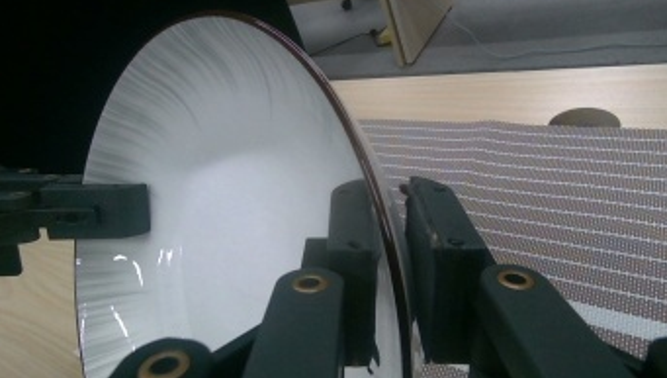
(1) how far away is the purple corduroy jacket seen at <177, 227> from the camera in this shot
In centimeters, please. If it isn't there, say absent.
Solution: absent
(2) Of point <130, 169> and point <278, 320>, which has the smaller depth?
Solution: Point <278, 320>
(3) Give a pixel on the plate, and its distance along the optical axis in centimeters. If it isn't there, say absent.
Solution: <229, 202>, 16.8 centimeters
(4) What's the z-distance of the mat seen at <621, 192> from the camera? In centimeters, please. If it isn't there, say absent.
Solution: 26.7 centimeters
